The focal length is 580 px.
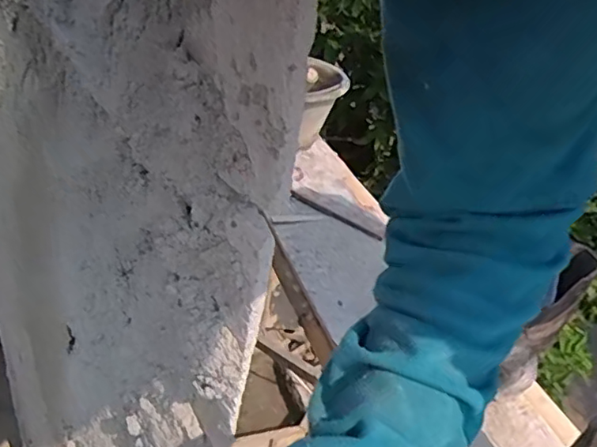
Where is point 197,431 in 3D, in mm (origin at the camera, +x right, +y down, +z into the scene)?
(-66, 136, 368)

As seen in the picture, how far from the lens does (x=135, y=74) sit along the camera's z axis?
11.23 inches

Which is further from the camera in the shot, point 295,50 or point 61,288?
point 61,288

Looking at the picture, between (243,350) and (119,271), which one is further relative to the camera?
(119,271)

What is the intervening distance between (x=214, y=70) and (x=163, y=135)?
4.8cm

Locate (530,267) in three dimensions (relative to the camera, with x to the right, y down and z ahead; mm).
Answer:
(118, 23, 309)

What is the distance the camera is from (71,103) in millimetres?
364

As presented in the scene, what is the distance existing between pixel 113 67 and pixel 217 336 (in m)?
0.153

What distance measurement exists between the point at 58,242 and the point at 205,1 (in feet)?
0.956

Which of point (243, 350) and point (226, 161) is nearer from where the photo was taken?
point (226, 161)

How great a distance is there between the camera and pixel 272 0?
7.93 inches

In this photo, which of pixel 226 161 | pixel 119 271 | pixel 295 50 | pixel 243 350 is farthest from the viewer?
pixel 119 271

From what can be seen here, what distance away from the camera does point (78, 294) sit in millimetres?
456

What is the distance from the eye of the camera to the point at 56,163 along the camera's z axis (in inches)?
15.97

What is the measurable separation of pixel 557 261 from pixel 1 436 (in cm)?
147.1

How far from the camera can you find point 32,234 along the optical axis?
48.4 cm

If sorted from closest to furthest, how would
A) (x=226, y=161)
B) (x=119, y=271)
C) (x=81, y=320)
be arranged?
(x=226, y=161) → (x=119, y=271) → (x=81, y=320)

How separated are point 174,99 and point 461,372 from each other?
184 millimetres

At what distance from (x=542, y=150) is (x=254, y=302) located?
0.153 metres

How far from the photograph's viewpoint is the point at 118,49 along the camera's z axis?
29.0cm

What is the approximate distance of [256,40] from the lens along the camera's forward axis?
0.216m

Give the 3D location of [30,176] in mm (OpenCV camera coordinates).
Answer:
(-217, -38, 449)

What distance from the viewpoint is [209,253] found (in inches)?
10.99
